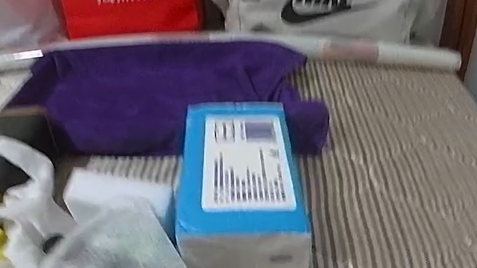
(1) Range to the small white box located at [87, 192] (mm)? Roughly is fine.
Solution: 290 millimetres
